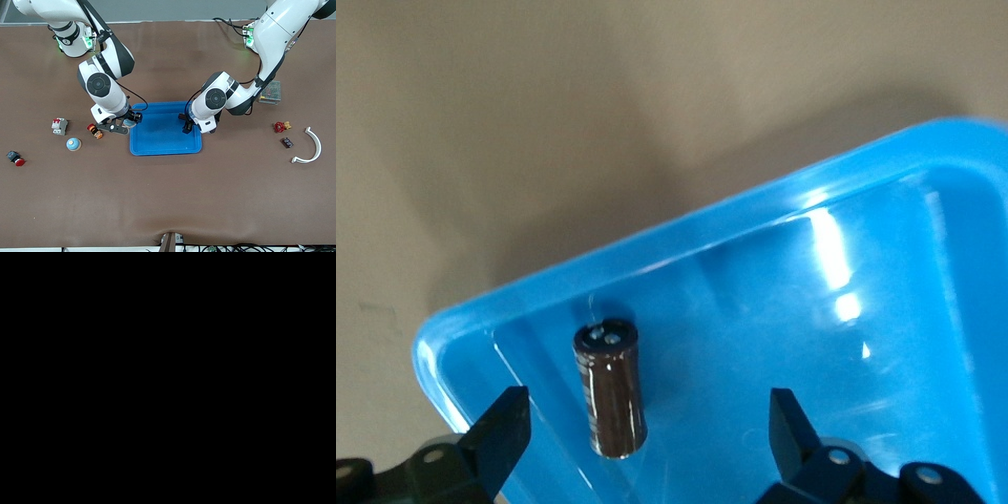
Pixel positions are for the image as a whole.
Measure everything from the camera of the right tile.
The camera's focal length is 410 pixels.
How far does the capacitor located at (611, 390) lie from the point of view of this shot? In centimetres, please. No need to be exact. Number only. 18
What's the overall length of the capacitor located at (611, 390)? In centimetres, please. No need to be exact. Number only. 7
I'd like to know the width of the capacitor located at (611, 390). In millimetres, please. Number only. 26
